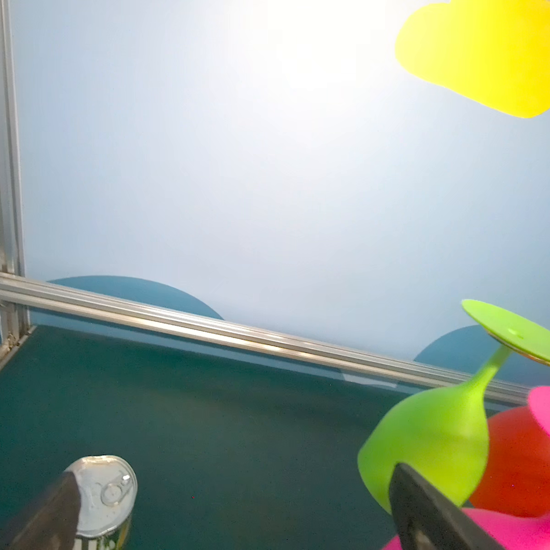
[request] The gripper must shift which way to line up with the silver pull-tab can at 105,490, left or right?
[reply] Left
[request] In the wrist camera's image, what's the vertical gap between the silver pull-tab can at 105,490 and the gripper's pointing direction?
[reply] 19.1 centimetres down
